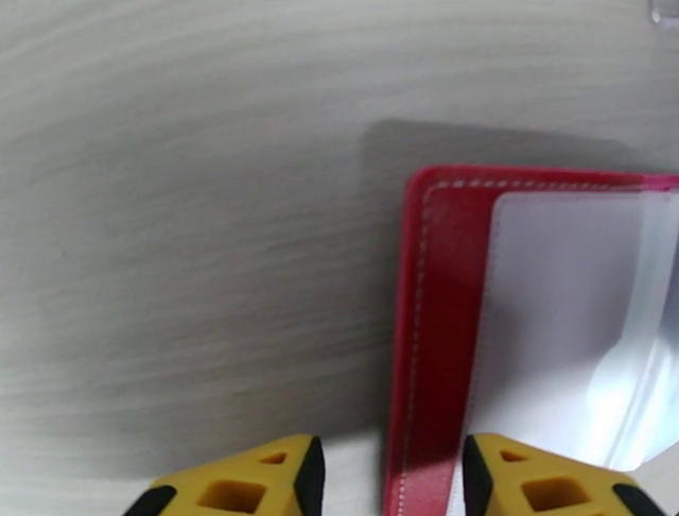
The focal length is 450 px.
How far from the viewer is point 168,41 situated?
0.223ft

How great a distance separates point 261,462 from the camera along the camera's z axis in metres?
0.08

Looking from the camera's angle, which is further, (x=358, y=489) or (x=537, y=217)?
(x=358, y=489)

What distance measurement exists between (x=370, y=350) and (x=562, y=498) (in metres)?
0.05

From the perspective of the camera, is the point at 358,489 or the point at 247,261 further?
the point at 358,489

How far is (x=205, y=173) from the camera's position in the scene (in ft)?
0.25

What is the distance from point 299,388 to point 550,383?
0.186 ft

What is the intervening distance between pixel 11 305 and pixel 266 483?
66 mm

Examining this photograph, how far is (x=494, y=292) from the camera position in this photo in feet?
0.27

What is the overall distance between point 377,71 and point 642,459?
0.15 meters

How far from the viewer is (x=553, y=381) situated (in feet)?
0.30

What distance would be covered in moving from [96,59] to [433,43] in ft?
0.21

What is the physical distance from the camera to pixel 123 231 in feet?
0.25

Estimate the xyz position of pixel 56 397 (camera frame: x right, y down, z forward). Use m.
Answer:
(-0.067, 0.032, 0.083)

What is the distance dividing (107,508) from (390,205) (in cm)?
10.9

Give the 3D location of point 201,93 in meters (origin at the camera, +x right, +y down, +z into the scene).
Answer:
(-0.025, -0.029, 0.072)

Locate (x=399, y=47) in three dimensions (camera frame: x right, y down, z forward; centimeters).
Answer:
(1.1, -3.9, 7.6)

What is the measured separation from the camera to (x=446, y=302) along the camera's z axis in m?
0.08

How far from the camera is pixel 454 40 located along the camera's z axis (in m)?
0.08

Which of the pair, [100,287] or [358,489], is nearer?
[100,287]

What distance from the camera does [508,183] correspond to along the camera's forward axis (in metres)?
0.08
